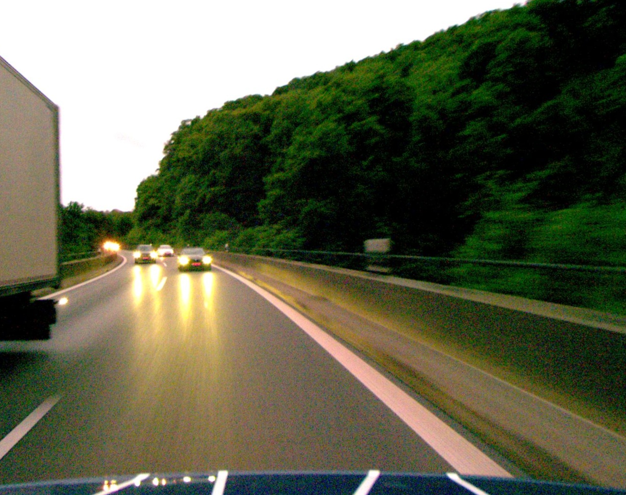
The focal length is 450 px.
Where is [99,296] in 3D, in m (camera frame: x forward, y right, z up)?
(14.15, -7.30, -1.69)

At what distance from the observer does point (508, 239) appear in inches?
839

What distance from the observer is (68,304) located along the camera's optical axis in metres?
12.5

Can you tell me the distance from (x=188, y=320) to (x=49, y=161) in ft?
15.4

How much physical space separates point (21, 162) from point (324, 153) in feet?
202

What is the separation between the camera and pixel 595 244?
1655cm

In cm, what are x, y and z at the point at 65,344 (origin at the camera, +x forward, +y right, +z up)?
(721, -440, -173)

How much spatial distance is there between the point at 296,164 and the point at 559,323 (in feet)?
180

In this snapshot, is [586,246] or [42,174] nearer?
[42,174]

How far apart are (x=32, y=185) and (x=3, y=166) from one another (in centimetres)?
86

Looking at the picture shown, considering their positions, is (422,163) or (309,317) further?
(422,163)

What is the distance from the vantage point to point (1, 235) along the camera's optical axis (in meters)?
4.63

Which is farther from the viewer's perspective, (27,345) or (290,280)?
(290,280)

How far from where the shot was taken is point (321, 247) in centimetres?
6756

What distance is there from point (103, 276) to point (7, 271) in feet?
65.1

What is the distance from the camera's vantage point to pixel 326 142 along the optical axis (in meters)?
68.1

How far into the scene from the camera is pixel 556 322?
15.2 m

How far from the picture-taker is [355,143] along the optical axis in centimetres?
7626

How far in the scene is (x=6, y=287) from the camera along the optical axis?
473 cm

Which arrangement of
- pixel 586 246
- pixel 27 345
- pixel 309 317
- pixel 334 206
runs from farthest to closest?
pixel 334 206, pixel 586 246, pixel 309 317, pixel 27 345

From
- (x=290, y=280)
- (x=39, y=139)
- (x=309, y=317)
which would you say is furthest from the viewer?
(x=290, y=280)

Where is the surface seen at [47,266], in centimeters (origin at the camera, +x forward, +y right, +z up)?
(600, -394, -28)

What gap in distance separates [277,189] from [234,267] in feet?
152
